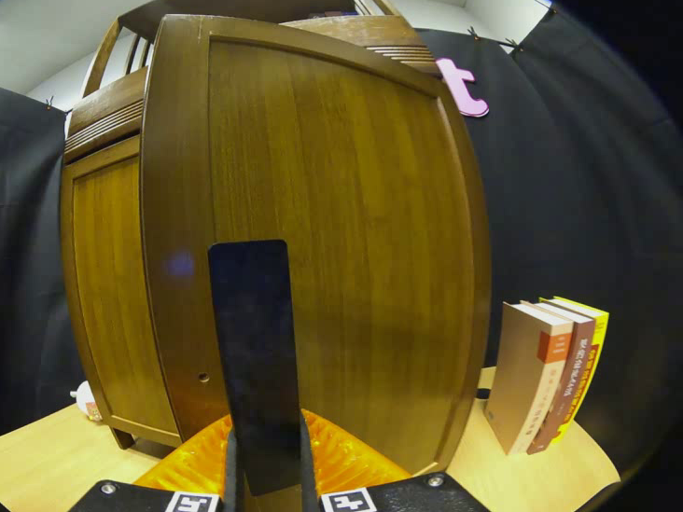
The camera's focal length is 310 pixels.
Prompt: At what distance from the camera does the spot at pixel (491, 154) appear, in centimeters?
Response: 79.5 centimeters

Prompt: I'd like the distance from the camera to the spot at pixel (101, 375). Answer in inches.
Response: 12.9 inches

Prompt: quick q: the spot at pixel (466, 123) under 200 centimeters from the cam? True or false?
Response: true

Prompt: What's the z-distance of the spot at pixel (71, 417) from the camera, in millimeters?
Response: 401 millimeters

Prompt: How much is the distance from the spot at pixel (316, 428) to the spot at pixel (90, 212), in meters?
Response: 0.438 meters

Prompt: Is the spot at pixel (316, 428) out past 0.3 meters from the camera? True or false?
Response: false

